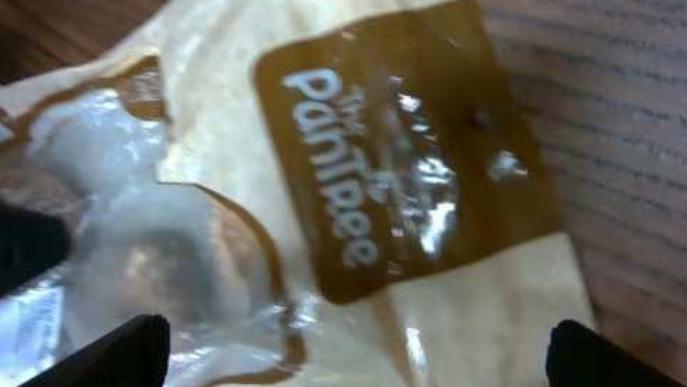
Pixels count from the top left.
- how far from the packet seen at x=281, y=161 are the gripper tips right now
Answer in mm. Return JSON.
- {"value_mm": 66}
